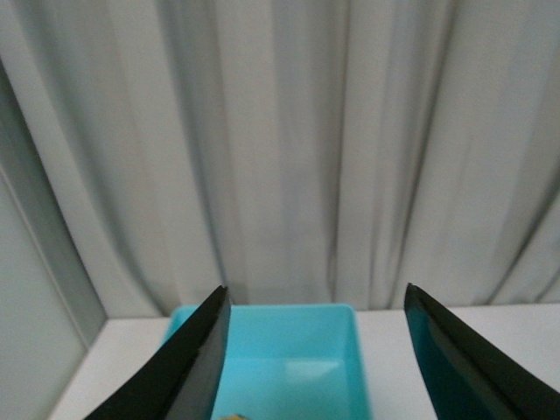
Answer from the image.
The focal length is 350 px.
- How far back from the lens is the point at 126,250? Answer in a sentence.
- From where the picture was taken, the point at 126,250 is about 50.6 cm away.
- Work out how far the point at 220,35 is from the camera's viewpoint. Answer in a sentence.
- The distance between the camera and the point at 220,35 comes out to 35.1 cm.
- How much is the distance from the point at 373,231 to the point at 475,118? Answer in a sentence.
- As the crow flies, the point at 373,231 to the point at 475,118 is 18.4 cm.
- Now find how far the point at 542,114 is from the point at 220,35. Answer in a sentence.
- Measured in 3D, the distance from the point at 220,35 to the point at 542,114 is 37.3 cm.
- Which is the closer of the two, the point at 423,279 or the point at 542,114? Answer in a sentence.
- Looking at the point at 423,279 and the point at 542,114, what sits nearer the lens is the point at 542,114.
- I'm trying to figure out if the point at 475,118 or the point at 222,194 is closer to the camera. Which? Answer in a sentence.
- The nearer to the camera, of the point at 475,118 and the point at 222,194, is the point at 475,118.
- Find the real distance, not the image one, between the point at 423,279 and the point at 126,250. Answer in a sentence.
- The 3D distance between the point at 423,279 and the point at 126,250 comes to 44.2 cm.
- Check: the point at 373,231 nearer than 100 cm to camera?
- Yes.
